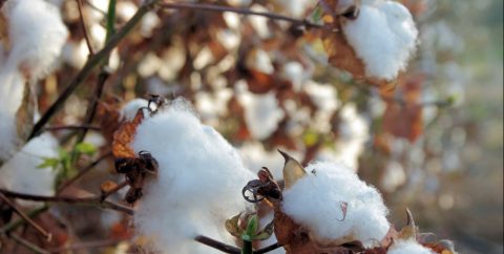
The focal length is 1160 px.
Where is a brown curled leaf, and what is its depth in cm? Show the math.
Pixel: (126, 136)
Edge pixels: (117, 157), (141, 108)
Span in pixels = √((141 − 117)² + (157 − 108)²) = 55 px
Real span ≈ 3.0 cm
Distance = focal length × real span ÷ span in pixels = 1160 × 3.0 ÷ 55 = 63.3 cm
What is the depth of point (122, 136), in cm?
63.4
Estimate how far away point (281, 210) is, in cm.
57.5
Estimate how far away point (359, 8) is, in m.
0.717
